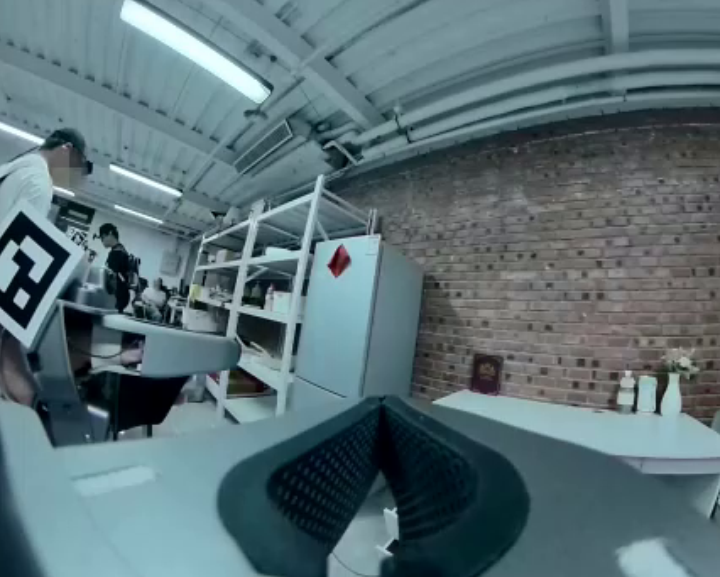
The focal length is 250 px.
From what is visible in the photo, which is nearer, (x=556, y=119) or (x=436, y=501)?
(x=436, y=501)

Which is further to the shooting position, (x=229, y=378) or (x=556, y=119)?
(x=229, y=378)

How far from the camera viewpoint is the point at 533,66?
112.8 centimetres

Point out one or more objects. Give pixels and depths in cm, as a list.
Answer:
- brick wall (617,268): 95.2 cm

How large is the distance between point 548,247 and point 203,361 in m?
1.608

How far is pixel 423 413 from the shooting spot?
0.091m

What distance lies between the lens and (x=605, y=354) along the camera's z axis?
94.3cm

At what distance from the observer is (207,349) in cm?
17.5

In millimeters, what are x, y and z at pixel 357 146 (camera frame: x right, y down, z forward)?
(-39, -1258, 2071)

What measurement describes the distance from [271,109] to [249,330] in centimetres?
240.3

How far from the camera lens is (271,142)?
7.252ft

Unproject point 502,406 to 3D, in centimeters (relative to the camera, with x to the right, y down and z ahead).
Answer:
(66.8, 57.8, 105.8)

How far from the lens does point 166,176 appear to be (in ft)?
11.692

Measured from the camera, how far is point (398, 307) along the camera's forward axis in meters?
1.452

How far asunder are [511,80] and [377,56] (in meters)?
0.956

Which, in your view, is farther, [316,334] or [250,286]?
[250,286]

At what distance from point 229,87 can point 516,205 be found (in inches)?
101.21

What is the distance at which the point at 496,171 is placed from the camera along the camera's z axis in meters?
1.492
